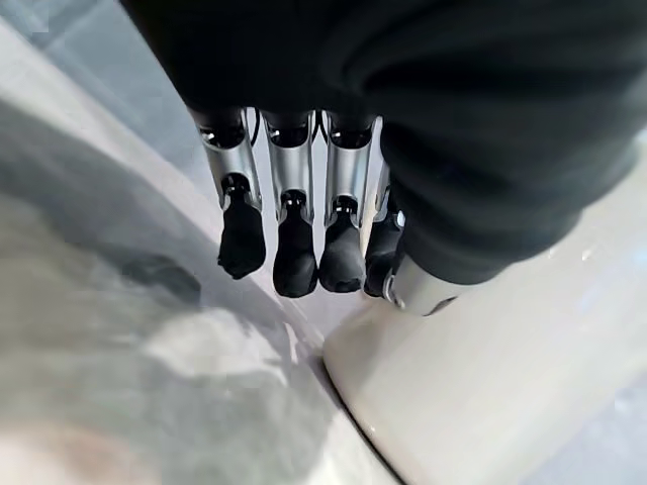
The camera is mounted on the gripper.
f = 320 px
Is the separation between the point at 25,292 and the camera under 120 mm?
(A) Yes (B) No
A
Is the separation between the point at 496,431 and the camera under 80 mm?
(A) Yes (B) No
B
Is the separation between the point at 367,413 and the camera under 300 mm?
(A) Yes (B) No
A
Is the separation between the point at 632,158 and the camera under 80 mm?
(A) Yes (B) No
A
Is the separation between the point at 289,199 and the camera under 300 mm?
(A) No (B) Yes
B
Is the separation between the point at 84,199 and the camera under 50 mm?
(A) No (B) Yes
A
